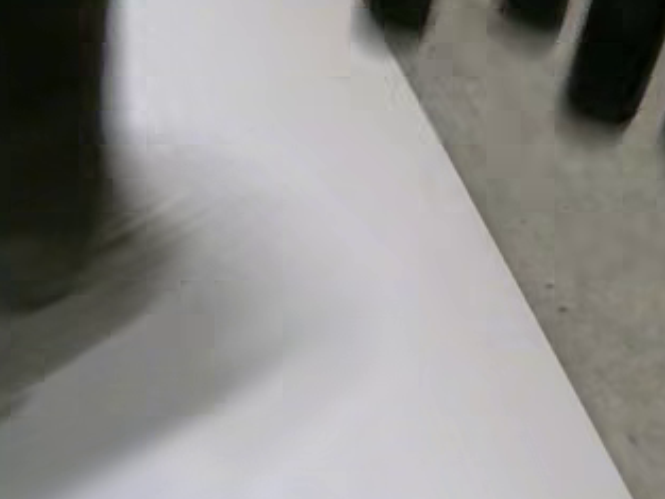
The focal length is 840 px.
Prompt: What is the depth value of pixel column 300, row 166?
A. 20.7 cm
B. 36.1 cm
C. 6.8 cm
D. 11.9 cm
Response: B

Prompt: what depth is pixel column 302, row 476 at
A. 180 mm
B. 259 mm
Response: B

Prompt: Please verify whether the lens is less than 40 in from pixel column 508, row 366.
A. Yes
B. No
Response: A

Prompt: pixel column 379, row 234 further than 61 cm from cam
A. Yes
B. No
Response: B

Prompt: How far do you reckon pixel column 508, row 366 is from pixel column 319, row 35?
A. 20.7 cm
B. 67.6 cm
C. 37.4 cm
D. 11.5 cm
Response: A

